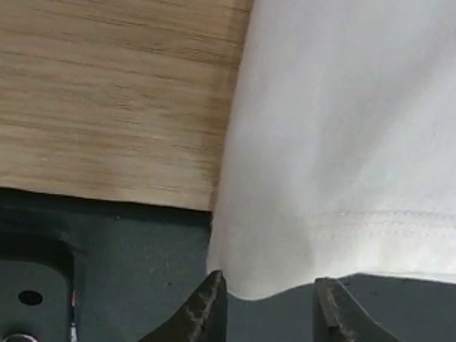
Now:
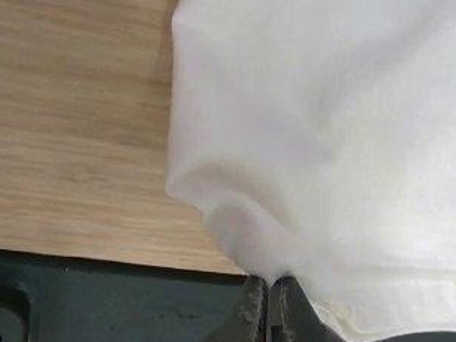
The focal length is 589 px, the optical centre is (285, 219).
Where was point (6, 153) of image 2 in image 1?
[39, 71]
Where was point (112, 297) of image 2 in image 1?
[171, 249]
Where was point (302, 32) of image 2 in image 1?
out of view
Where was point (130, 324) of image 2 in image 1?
[191, 280]
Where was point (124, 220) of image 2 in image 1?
[188, 158]
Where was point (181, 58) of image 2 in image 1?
out of view
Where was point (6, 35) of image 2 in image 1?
out of view
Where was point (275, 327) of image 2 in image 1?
on the gripper
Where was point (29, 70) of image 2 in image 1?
out of view
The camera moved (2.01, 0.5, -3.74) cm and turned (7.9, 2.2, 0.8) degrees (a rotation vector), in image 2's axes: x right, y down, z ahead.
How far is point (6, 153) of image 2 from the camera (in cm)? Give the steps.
Same point in image 1: (39, 71)
Lens distortion: small
Corrected for the turn = (39, 71) rotated by (-7.9, -2.2, -0.8) degrees = (17, 157)
Parallax in x = 17 - 6 = 11 px
Pixels from centre = 17 - 285 = -268 px
Depth = (focal length * move right - pixels from centre * move ahead) / parallax = (589 * 2.01 - (-268) * (-3.74)) / 11 = (1183.89 - 1002.32) / 11 = 181.57 / 11 = 16.5 cm
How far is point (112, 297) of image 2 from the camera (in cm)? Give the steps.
Same point in image 1: (171, 249)
Lens distortion: small
Corrected for the turn = (171, 249) rotated by (-7.9, -2.2, -0.8) degrees = (146, 334)
Parallax in y = 334 - 297 = 37 px
Pixels from centre = 334 - 219 = 115 px
Depth = (focal length * move down - pixels from centre * move ahead) / parallax = (589 * 0.5 - 115 * (-3.74)) / 37 = (294.5 - (-430.1)) / 37 = 724.6 / 37 = 19.6 cm
